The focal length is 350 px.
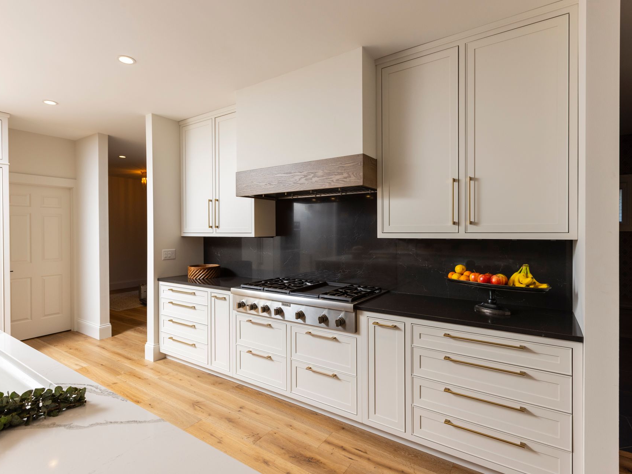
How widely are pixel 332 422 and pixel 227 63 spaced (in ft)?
8.83

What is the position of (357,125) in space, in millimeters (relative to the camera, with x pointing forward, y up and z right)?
(2361, 751, 277)

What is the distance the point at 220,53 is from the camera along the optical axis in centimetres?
241

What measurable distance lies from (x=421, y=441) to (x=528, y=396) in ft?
2.21

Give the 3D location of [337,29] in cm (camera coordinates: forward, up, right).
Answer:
(214, 127, 13)

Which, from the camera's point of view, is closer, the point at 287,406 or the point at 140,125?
the point at 287,406

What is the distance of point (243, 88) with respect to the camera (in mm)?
2987

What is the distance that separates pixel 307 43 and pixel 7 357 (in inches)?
89.0

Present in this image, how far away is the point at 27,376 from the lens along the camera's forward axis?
1.12m

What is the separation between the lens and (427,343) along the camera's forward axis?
2.06 metres

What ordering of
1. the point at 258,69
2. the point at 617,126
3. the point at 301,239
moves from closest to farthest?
the point at 617,126, the point at 258,69, the point at 301,239

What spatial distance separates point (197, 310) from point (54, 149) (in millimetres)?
3114

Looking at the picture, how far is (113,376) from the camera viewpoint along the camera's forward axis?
10.6ft

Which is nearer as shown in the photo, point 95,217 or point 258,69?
point 258,69

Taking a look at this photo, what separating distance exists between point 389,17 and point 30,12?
6.62 ft

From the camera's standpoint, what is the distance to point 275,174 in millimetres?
2729

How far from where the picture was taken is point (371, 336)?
7.38 feet

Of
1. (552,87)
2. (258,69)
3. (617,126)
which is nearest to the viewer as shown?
(617,126)

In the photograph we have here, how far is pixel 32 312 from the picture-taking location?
430 cm

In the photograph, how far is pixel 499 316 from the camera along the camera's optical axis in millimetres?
2040

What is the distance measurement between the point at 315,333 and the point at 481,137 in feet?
5.49

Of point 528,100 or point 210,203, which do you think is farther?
point 210,203

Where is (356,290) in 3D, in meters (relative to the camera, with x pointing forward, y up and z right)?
(2.64, -0.40, 0.30)
